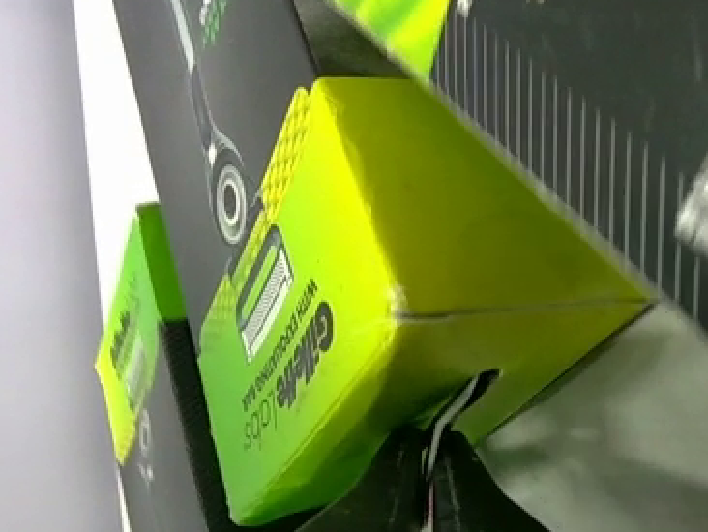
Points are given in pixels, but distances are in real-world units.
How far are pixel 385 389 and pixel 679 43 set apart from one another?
0.075 m

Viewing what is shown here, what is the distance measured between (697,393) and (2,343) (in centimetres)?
59.6

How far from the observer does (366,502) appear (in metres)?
0.101

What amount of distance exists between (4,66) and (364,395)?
2.066 feet

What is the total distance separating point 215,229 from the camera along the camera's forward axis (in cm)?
17.9

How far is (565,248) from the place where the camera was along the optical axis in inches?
4.76

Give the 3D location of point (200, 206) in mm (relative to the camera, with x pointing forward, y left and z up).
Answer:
(189, 36, 14)

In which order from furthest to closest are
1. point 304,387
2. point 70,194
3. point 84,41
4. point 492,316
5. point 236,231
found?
point 70,194, point 84,41, point 236,231, point 304,387, point 492,316

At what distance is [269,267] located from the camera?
14.9 cm

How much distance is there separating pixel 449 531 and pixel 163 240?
171mm

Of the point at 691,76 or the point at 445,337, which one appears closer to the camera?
the point at 691,76

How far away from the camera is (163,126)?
0.701 feet

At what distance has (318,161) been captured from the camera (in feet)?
0.422

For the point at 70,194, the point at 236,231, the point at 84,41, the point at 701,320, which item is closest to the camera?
the point at 701,320

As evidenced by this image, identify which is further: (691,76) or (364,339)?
(364,339)

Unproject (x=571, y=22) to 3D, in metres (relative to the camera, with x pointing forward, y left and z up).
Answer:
(0.074, -0.021, 0.024)

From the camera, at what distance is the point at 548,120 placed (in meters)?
0.078

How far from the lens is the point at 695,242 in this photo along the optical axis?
0.203ft

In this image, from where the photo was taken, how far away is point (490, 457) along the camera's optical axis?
0.173m

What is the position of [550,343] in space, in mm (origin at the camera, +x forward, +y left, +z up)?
(126, -33, -13)

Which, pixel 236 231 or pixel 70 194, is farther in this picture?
pixel 70 194

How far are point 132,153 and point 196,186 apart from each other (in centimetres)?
32.0
